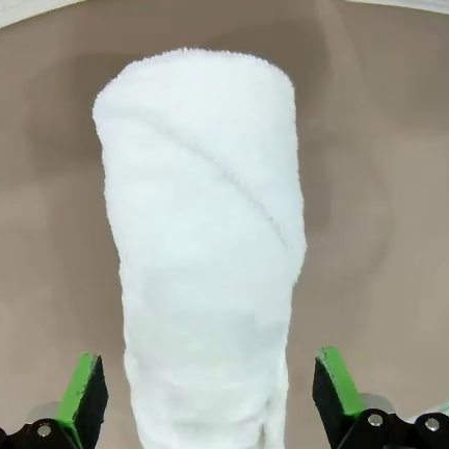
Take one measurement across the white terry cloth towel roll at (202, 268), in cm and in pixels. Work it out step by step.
Actual size ~ 7.4 cm
Edge pixels: (120, 277), (304, 257)
Apparent size = sqrt((304 - 120)**2 + (277 - 257)**2) = 185 px
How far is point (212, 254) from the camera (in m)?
0.131
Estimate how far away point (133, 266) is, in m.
0.142
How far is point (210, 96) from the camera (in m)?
0.119
